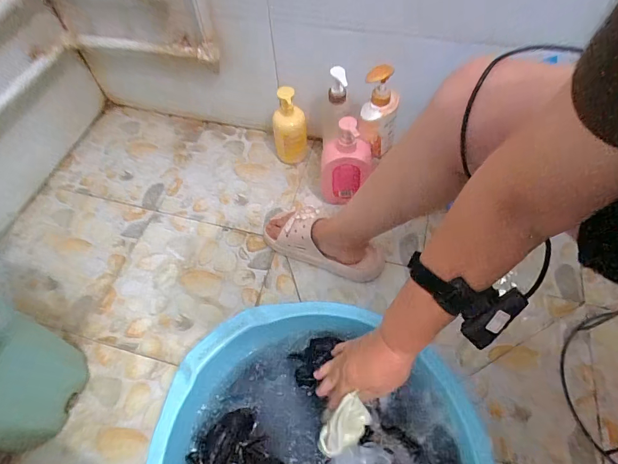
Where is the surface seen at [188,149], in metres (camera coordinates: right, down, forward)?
(-0.311, -0.213, 0.969)

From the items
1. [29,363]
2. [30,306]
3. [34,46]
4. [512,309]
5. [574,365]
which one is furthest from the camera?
[34,46]

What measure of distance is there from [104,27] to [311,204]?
2.051 ft

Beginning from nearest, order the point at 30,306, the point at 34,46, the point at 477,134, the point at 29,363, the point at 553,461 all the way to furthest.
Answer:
the point at 477,134 < the point at 29,363 < the point at 553,461 < the point at 30,306 < the point at 34,46

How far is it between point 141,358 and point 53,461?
18.7 cm

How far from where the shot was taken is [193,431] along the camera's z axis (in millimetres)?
512

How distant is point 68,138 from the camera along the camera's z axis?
0.954 metres

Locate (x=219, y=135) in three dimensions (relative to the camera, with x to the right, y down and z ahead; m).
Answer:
(-0.238, -0.258, 0.998)

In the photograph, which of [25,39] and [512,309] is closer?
[512,309]

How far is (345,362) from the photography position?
1.434ft

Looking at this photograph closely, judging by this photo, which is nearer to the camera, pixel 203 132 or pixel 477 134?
pixel 477 134

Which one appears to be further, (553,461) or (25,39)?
(25,39)

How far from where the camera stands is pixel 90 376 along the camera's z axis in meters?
0.663

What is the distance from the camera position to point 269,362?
554mm

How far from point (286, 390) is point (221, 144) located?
0.658 m

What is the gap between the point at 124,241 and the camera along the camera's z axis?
82.5cm

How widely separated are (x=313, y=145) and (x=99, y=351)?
2.157 ft

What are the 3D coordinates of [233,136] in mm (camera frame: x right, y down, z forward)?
(-199, -251, 989)

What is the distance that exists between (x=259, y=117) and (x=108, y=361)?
2.182 feet

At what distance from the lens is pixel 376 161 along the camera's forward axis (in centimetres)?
78.7

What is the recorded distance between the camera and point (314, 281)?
764 mm

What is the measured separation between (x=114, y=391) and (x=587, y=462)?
77.1 centimetres

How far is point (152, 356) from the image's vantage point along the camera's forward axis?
27.06 inches
